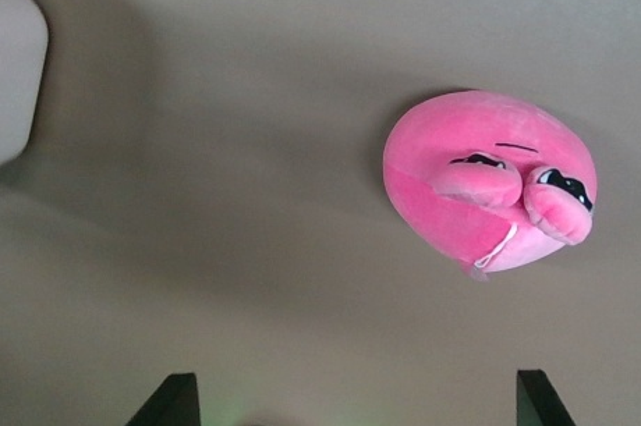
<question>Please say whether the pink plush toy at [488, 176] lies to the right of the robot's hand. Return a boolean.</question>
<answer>true</answer>
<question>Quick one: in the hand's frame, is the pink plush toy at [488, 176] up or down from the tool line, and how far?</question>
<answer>4.2 cm up</answer>
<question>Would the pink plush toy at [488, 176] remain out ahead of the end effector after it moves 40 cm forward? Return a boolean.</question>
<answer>false</answer>
